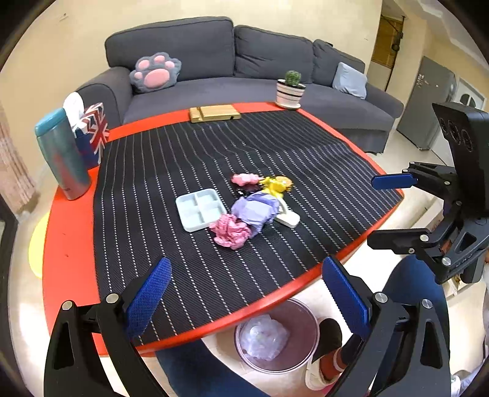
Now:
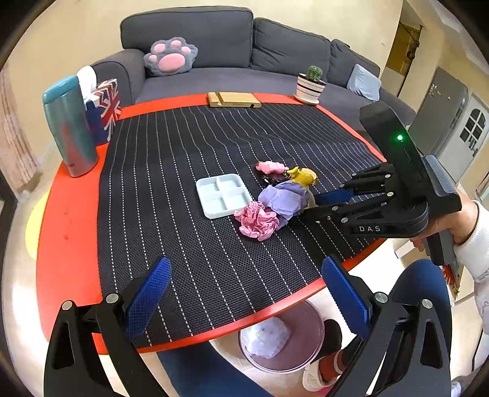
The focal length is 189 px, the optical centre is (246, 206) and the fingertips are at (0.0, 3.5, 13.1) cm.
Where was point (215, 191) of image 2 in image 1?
[193, 206]
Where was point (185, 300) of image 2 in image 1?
[169, 305]
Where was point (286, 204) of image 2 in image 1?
[255, 214]
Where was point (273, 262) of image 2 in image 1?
[246, 268]
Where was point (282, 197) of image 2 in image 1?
[251, 208]
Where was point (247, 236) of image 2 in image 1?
[221, 246]
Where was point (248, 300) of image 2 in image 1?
[224, 303]
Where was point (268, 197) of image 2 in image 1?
[238, 209]
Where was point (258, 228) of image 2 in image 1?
[230, 238]
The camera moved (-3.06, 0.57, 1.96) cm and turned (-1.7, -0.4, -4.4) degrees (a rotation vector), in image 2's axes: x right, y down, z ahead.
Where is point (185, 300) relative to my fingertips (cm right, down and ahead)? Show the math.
In image 1: (169, 305)
Lens distortion: too large to triangulate
Depth by eye ≈ 14.8 cm
Right of the camera ≈ -5.5 cm
Down from the camera ≈ 8.5 cm
Offset = (right, down, depth) - fingertips = (-5.5, 8.5, 14.8) - (0.0, 3.5, 13.1) = (-5.5, 5.0, 1.7) cm
Would the fingertips close on that exact spot? no
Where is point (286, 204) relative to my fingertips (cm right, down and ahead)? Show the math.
In image 1: (255, 214)
Lens distortion: small
Corrected for the turn = (255, 214) rotated by (1.7, 0.4, 4.4) degrees = (256, 209)
Parallax in x = 256 - 286 = -30 px
Pixels from centre = 256 - 246 = 10 px
Depth = (focal length * move right - pixels from centre * move ahead) / parallax = (189 * (-3.06) - 10 * 1.96) / (-30) = (-578.34 - 19.6) / (-30) = -597.94 / (-30) = 19.9 cm
Right of the camera = (x - centre x) * depth / focal length = (286 - 246) * 19.9 / 189 = 4.2 cm
Down from the camera = (y - centre y) * depth / focal length = (204 - 206) * 19.9 / 189 = -0.2 cm
Offset = (right, down, depth) - fingertips = (4.2, -0.2, 19.9) - (0.0, 3.5, 13.1) = (4.2, -3.7, 6.8) cm
Would the fingertips close on that exact spot? no
